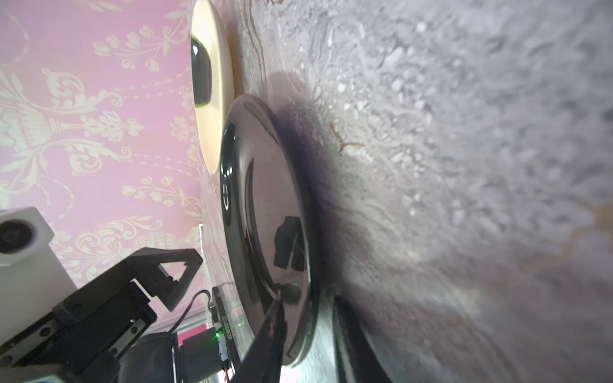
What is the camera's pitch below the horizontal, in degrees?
32°
